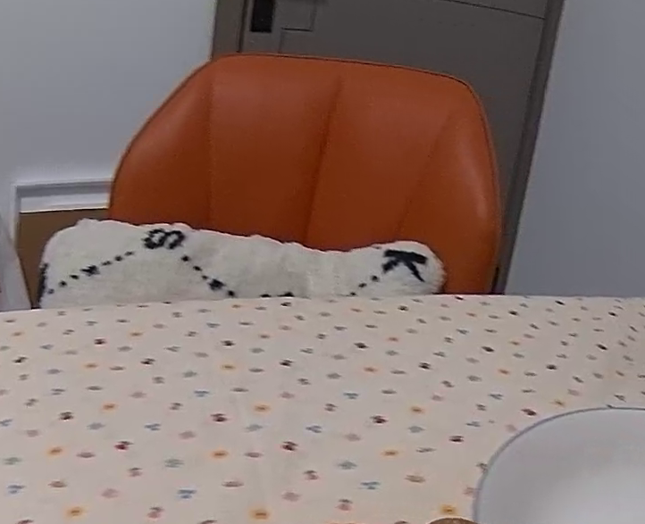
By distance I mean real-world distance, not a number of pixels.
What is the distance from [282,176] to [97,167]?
94.8 cm

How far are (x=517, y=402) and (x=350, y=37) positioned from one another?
1.378 m

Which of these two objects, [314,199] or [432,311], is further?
[314,199]

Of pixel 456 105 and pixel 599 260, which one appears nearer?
pixel 456 105

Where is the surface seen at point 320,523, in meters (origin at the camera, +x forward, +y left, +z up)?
(0.276, 0.004, -0.113)

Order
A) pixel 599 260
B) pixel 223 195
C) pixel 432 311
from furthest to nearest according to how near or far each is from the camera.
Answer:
pixel 599 260
pixel 223 195
pixel 432 311

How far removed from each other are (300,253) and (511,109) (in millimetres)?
1186

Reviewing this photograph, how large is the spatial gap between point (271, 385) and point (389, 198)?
1.407 feet

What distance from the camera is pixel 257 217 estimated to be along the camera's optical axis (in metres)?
0.827

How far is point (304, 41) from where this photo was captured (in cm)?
157.8

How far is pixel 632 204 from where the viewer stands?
1332 millimetres

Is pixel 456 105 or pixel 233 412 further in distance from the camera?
pixel 456 105

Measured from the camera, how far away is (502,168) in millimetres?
1790

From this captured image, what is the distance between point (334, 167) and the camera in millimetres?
813

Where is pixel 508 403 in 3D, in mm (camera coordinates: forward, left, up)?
(376, -110, -83)

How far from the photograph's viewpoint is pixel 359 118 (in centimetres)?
80.0

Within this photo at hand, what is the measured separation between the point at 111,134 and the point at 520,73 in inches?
41.64

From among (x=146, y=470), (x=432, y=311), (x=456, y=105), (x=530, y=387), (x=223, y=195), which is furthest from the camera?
(x=223, y=195)

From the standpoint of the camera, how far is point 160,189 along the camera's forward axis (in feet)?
2.599

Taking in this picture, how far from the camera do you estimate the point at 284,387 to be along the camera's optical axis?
384mm

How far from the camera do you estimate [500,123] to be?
1737mm

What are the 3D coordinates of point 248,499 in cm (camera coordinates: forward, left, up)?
(29.1, 3.6, -10.6)

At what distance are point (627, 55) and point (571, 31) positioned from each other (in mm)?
267
